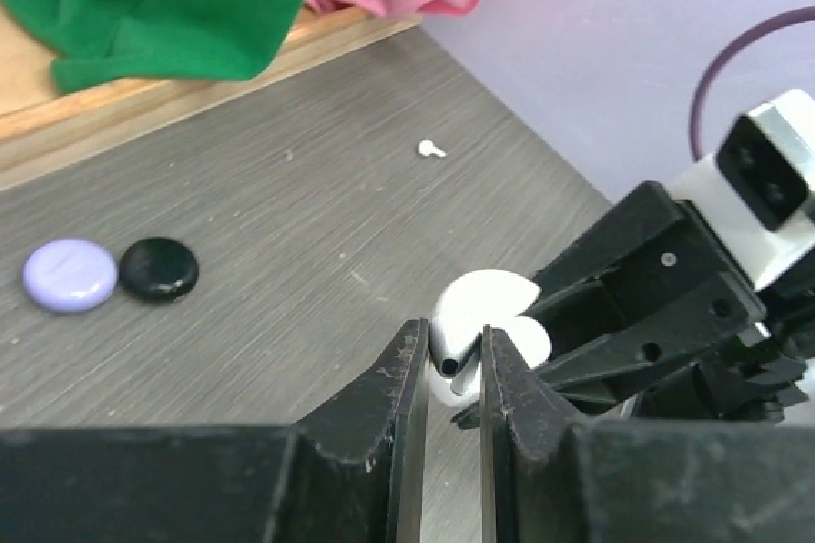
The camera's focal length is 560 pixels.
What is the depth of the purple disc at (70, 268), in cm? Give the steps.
Physical size ~ 4.8 cm
Edges: (70, 239), (70, 312)
Size in pixels = 312 - 239 = 73 px
Distance from the camera = focal length * physical size / size in pixels = 560 * 4.8 / 73 = 36.8 cm
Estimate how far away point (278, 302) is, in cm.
42.7
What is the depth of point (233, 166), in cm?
47.4
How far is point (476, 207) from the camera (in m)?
0.603
